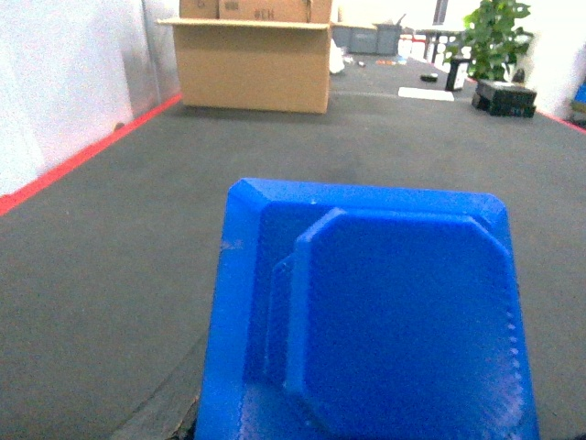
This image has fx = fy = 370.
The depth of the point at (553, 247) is 54.2 centimeters.
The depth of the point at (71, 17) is 78.1 centimeters.
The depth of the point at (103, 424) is 30.1 centimeters.
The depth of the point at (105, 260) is 48.2 centimeters.
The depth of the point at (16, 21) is 64.2 centimeters.
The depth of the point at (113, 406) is 31.4 centimeters.
